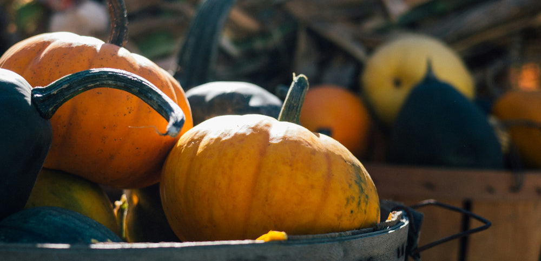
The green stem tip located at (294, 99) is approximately 1.8 centimetres in width.
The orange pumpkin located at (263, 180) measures 18.2 centimetres across.
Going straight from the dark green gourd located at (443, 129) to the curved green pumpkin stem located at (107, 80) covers 62.5 centimetres.
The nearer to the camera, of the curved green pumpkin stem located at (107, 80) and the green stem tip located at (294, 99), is the curved green pumpkin stem.
